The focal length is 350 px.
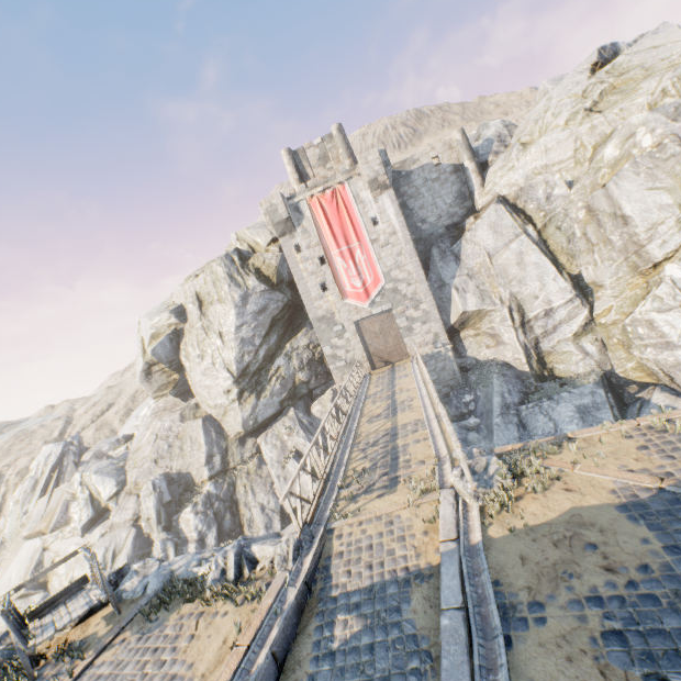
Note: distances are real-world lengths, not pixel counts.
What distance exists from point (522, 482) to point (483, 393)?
53.8ft

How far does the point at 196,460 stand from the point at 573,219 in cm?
3182

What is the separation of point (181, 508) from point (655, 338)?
102ft

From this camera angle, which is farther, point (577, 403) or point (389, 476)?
point (577, 403)

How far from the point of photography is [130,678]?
21.8ft

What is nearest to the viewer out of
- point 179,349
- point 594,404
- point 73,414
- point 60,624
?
point 60,624

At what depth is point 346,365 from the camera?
26.8 metres

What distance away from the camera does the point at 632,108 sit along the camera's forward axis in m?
19.1

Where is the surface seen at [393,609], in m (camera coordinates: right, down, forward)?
(0.95, 4.79, 6.33)

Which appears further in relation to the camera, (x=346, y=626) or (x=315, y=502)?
(x=315, y=502)

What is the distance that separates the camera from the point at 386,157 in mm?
24475

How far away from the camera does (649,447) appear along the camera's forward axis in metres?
7.25

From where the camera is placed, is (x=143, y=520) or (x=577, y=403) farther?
(x=143, y=520)

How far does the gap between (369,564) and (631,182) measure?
2150 cm

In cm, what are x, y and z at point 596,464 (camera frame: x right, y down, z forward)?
(527, 253, 720)

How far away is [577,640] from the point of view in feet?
14.5

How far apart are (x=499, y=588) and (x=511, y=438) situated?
1682cm

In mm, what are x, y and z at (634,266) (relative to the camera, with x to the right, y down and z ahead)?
(15112, -3834, 17839)

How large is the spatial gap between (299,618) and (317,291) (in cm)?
2154

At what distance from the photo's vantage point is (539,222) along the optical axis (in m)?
22.9

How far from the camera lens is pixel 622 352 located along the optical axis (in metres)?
18.9

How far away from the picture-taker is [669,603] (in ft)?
14.5

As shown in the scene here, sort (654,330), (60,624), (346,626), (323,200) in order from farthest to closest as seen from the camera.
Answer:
(323,200)
(654,330)
(60,624)
(346,626)
